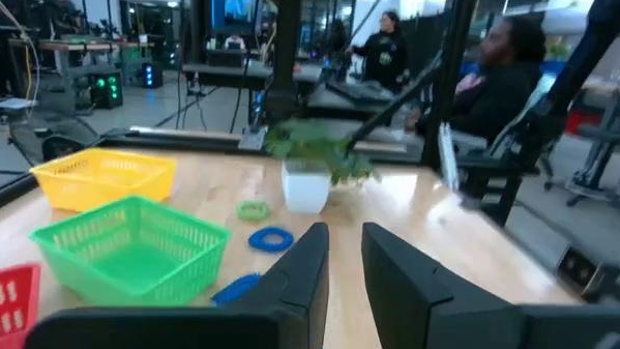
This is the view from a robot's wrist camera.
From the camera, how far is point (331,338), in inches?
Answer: I'd say 11.7 in.
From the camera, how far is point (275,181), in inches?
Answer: I'd say 24.6 in.
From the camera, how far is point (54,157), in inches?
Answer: I'd say 24.7 in.
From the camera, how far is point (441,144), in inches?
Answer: I'd say 29.6 in.
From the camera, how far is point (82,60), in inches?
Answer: I'd say 188.2 in.
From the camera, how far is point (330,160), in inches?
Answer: I'd say 19.1 in.
